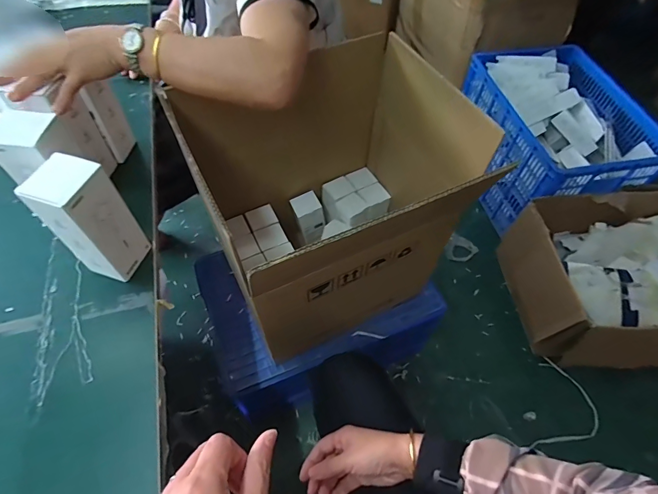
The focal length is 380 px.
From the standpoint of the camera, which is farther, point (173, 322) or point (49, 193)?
point (173, 322)

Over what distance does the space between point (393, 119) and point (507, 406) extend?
3.008 feet

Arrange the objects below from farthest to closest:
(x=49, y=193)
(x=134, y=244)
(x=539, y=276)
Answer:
(x=539, y=276) > (x=134, y=244) > (x=49, y=193)

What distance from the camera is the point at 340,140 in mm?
931

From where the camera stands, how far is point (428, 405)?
45.02 inches

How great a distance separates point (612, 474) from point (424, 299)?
0.610 m

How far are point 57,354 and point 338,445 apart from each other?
1.265 ft

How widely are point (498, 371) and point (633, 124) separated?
1.035 m

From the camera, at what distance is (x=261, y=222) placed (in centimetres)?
89.5

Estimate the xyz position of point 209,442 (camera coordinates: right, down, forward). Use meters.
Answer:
(-0.093, 0.153, 0.295)

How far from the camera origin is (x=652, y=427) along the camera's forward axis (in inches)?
43.15

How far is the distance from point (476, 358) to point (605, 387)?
0.398 metres

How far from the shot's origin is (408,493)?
478 mm

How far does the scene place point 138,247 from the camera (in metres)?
0.538

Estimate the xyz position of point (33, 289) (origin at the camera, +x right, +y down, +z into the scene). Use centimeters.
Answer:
(-40.3, 5.9, 51.7)

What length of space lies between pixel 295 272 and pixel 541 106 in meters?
1.243

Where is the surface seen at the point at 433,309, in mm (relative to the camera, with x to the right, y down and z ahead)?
(271, 162, 963)

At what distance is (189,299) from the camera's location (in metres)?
1.336

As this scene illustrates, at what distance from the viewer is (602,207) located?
4.018 feet

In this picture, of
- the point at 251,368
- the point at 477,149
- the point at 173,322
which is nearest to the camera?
the point at 477,149

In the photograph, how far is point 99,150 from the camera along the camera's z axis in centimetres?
60.0

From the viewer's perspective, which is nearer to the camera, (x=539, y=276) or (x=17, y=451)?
(x=17, y=451)

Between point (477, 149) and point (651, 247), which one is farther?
point (651, 247)
